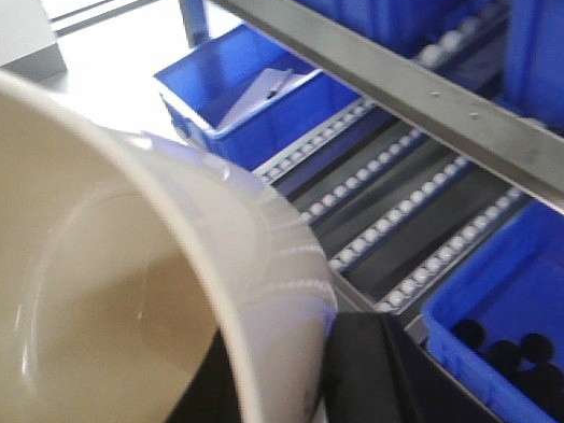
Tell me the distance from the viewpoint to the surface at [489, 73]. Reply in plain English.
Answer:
From the viewpoint of this photo, the surface at [489, 73] is 64.6 cm away.
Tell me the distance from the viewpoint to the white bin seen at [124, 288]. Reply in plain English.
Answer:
From the viewpoint of this photo, the white bin seen at [124, 288] is 19.4 cm away.
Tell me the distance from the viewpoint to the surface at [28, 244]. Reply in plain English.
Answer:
From the viewpoint of this photo, the surface at [28, 244] is 17.7 cm away.
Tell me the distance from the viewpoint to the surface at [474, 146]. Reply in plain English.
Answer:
From the viewpoint of this photo, the surface at [474, 146] is 55.6 cm away.
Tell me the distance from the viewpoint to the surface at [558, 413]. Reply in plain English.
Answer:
From the viewpoint of this photo, the surface at [558, 413] is 99.7 cm away.
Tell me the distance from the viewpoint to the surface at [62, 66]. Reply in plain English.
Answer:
From the viewpoint of this photo, the surface at [62, 66] is 217.7 cm away.
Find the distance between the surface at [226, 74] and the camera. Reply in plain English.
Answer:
From where the picture was taken, the surface at [226, 74] is about 194.3 cm away.
